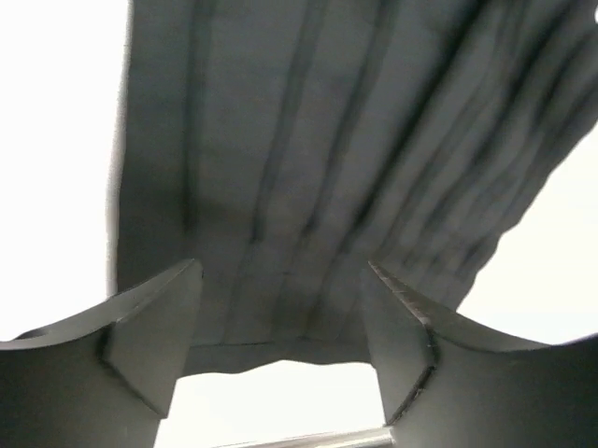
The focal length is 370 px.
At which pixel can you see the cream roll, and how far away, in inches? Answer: No cream roll in view, so I can't say.
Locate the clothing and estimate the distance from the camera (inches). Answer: (308, 140), 9.1 in
